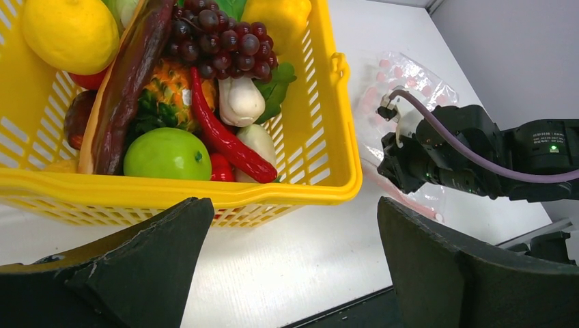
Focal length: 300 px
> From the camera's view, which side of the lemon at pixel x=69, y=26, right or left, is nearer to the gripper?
right
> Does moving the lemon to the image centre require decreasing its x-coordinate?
no
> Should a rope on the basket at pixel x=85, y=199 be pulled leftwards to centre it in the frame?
no
